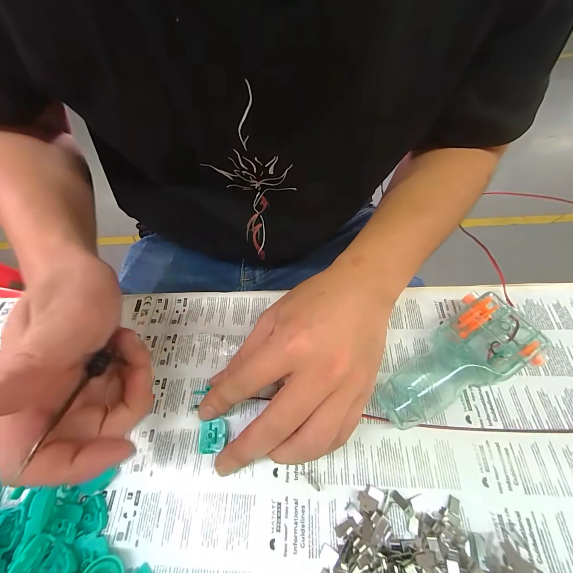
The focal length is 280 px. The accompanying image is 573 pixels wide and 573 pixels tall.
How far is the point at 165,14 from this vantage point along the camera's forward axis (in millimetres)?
228

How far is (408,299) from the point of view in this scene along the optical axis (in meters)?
0.235

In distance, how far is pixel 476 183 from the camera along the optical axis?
26.1 cm

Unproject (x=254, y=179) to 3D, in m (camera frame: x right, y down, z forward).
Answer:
(-0.029, -0.098, 0.252)

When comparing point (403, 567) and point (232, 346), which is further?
point (232, 346)

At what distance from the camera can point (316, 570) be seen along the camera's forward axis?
155mm

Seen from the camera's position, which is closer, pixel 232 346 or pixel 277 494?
pixel 277 494

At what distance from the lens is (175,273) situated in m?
0.356

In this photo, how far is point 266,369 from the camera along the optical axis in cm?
16.1

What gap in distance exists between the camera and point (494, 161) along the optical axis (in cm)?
26.6

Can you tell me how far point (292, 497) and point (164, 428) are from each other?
9.8 cm

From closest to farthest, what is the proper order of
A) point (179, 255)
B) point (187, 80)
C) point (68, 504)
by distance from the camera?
1. point (68, 504)
2. point (187, 80)
3. point (179, 255)

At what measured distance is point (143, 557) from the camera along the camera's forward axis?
163 millimetres

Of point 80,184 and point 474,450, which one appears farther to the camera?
point 80,184

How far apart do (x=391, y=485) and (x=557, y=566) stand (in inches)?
3.54

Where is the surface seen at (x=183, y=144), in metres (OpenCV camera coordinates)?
(-0.100, -0.138, 0.269)

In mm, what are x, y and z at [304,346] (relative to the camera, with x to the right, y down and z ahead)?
(10, 33, 150)

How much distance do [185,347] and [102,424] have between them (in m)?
0.075

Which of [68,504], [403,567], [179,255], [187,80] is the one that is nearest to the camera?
[403,567]

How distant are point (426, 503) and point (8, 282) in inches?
53.98

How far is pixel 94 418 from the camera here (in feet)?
0.511

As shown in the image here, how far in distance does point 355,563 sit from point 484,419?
0.392 feet

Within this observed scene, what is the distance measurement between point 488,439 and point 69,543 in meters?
0.265
